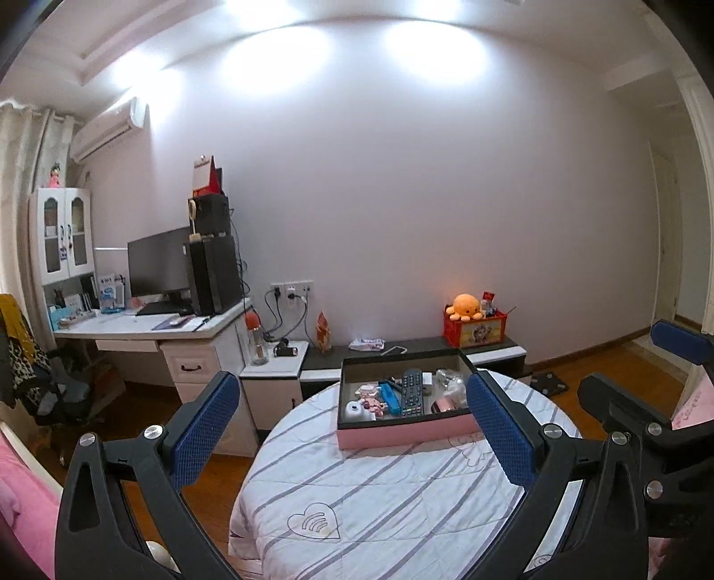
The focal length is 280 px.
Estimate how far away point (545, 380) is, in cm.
147.5
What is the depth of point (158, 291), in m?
1.34
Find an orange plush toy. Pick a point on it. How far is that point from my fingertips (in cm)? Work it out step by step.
Where the fingertips would meet: at (349, 364), depth ≈ 13.1 cm
Orange plush toy: at (467, 308), depth ≈ 133.9 cm
Ahead = object depth − fingertip depth = 133.9 − 13.1 = 120.8 cm
Right of the fingertips ≈ 61.0 cm
Down from the fingertips ≈ 4.8 cm
Distance = √(ahead² + right² + down²) = √(120.8² + 61.0² + 4.8²) = 135.4 cm
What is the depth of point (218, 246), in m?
1.21
